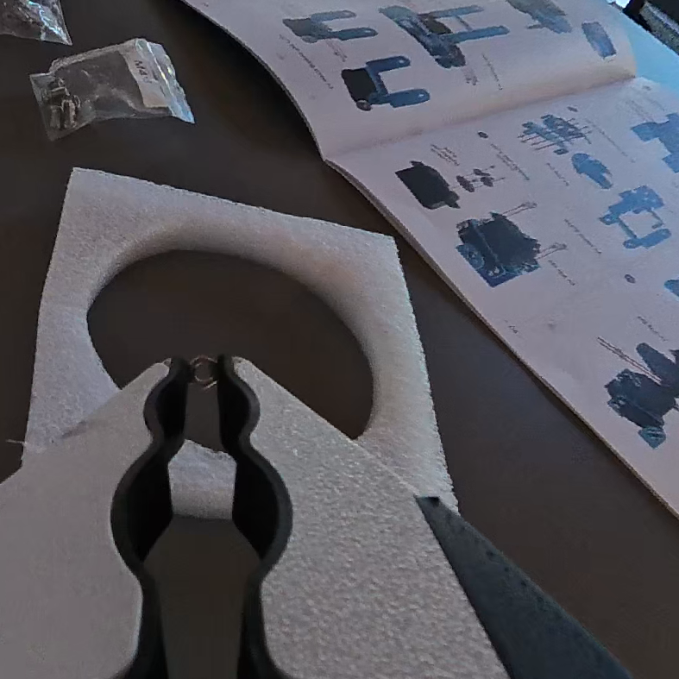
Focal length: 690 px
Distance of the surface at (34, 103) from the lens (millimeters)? Around 257 millimeters.
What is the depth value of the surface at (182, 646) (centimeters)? 15.2 centimeters from the camera.
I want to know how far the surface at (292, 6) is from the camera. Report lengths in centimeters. The camera is 36.8 centimeters from the surface at (292, 6).
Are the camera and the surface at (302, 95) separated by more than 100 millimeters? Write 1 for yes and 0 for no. 1
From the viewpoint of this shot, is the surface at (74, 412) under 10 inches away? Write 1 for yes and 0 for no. 1
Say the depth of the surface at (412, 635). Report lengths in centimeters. Roughly 7.5 centimeters from the viewpoint.
